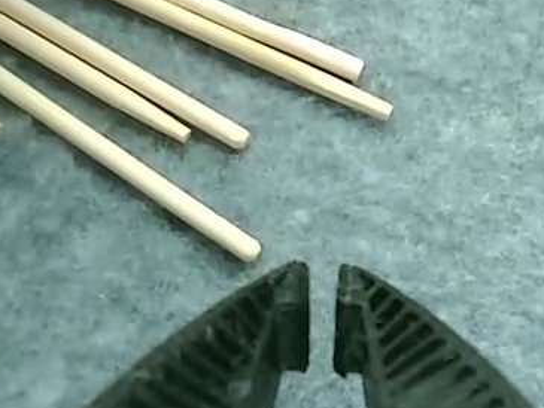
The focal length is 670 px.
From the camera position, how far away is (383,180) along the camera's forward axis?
16.8 centimetres

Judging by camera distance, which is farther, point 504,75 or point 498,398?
point 504,75

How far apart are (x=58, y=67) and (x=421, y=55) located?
0.093 m

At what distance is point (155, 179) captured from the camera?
0.166 m

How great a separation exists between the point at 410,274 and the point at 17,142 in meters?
0.101

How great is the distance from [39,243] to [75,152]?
2.3cm

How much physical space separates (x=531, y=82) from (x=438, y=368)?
10.5 centimetres

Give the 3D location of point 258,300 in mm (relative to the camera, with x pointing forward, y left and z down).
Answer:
(118, 2, 16)

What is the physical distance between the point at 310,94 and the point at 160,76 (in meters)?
0.039

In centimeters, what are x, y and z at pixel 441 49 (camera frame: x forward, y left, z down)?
(17.5, -4.5, -4.1)

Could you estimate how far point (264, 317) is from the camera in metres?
0.113

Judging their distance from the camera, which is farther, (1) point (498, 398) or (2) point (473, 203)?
(2) point (473, 203)

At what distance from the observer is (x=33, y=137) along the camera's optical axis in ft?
0.567

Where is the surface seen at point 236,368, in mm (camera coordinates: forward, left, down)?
(99, 5, 23)

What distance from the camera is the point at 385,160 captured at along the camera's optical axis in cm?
16.9

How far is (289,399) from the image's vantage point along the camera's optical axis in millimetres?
158

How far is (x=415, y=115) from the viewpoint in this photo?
171mm

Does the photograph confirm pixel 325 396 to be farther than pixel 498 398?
Yes

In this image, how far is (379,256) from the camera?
0.164 m

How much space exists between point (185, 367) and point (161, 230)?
0.237ft

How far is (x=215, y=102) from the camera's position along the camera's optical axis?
0.174 m
